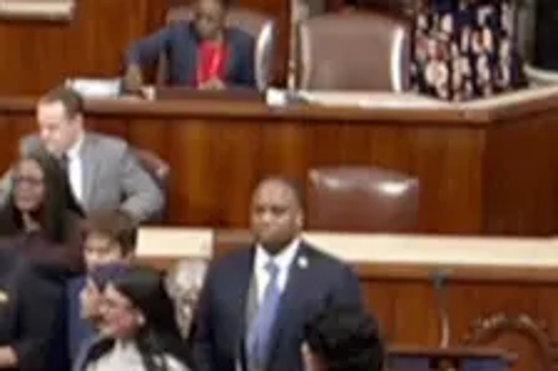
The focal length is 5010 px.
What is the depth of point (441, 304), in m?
17.196
